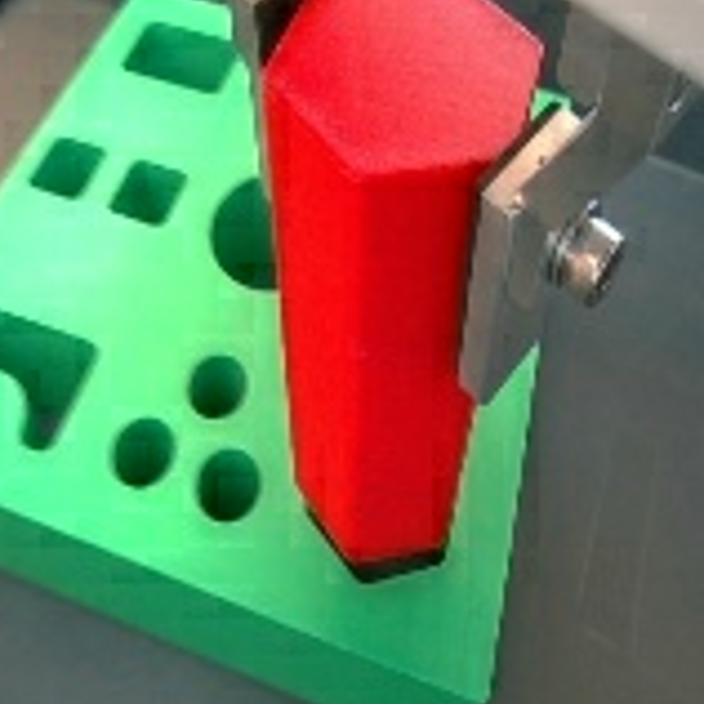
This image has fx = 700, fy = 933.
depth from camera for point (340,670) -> 216 millimeters
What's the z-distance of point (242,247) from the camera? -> 318 millimeters
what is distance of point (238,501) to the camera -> 250 millimeters
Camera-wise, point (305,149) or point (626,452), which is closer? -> Point (305,149)
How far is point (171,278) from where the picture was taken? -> 272 millimeters
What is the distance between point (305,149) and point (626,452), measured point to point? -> 224 millimeters
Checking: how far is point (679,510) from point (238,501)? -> 181 millimeters
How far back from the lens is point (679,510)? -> 286 millimeters
